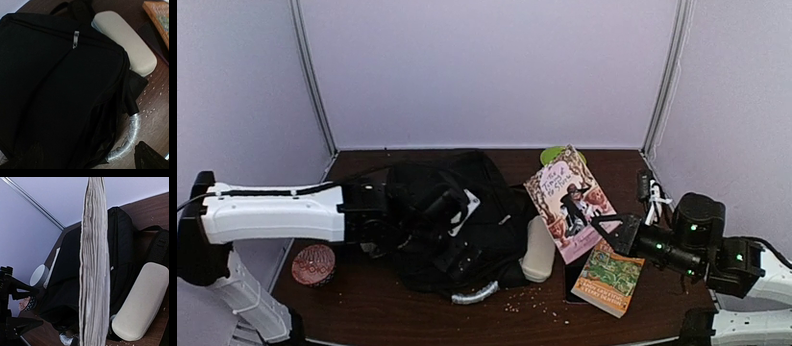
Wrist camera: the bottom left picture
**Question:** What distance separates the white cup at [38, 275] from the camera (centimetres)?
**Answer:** Approximately 65.5 centimetres.

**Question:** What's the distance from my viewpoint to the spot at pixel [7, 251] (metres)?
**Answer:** It's about 0.769 metres away.

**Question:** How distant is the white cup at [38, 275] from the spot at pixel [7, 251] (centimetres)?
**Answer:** Best guess: 28.8 centimetres.

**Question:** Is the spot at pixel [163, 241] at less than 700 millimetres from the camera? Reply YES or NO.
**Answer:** YES.

